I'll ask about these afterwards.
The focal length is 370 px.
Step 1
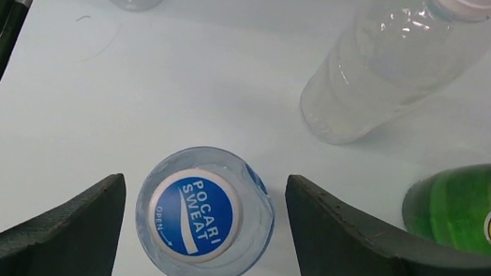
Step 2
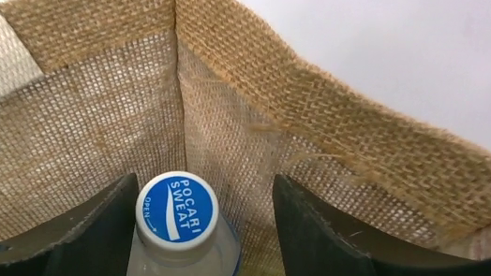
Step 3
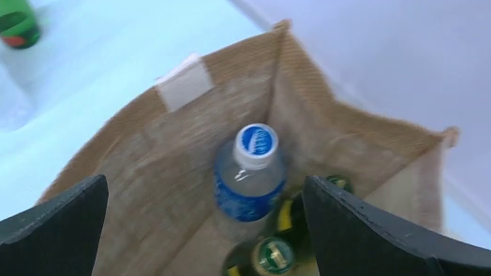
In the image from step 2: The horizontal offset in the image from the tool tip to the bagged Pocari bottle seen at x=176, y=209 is 0.9 cm left.
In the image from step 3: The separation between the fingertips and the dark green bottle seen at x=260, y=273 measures 13.9 cm.
